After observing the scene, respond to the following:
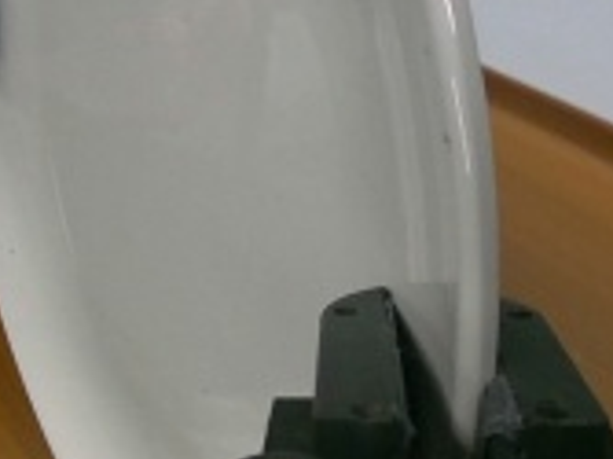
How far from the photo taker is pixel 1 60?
22.0 cm

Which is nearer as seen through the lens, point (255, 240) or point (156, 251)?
point (255, 240)

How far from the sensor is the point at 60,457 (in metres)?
0.214

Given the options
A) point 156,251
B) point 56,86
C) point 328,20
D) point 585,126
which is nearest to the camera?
point 328,20

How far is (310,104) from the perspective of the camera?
117 millimetres

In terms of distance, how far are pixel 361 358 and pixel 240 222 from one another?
2.74 inches

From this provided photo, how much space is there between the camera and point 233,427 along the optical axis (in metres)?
0.163

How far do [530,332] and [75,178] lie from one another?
141mm

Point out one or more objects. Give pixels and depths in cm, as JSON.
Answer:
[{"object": "plate", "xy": [207, 185], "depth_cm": 16.0}]

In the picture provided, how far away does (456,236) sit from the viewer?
0.076 m

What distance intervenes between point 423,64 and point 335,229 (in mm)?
39

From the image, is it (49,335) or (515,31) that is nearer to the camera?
(49,335)

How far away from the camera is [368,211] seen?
0.341ft

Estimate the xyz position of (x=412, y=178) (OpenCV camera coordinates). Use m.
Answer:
(0.012, -0.006, 0.092)

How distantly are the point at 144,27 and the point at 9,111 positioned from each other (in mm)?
66

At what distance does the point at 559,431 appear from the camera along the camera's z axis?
69 mm

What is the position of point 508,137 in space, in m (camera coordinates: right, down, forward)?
(0.076, -0.034, 0.301)

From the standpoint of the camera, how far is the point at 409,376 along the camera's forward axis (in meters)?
0.091
